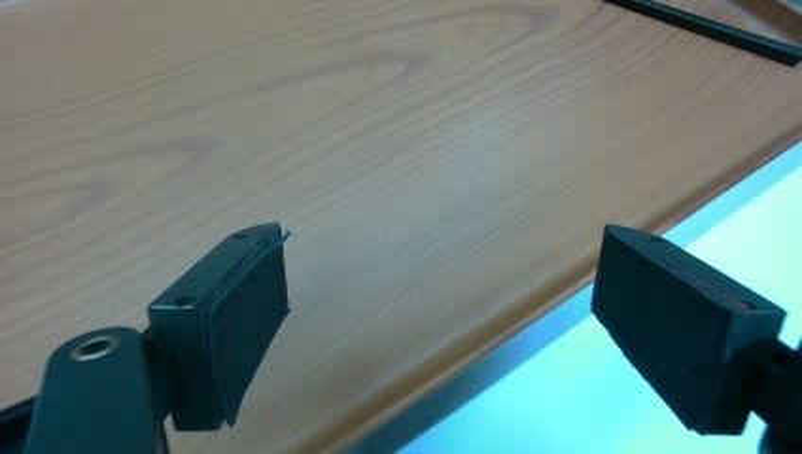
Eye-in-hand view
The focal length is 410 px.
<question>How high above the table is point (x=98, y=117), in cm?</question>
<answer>0.0</answer>
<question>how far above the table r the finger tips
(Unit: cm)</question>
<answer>2.9</answer>
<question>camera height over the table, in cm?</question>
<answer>13.3</answer>
